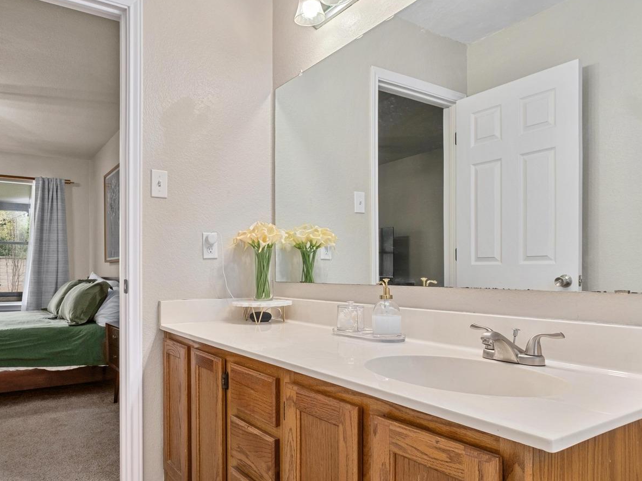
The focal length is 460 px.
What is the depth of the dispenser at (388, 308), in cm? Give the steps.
Edges: (386, 278), (388, 337)
Actual size ~ 18.9 cm
Apparent size = sqrt((388 - 386)**2 + (337 - 278)**2) = 59 px
Depth = focal length * actual size / apparent size = 460 * 18.9 / 59 = 147.4 cm
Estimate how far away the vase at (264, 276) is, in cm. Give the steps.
Edges: (264, 246), (264, 300)
Actual size ~ 23.5 cm
Apparent size = 300 - 246 = 54 px
Depth = focal length * actual size / apparent size = 460 * 23.5 / 54 = 200.2 cm
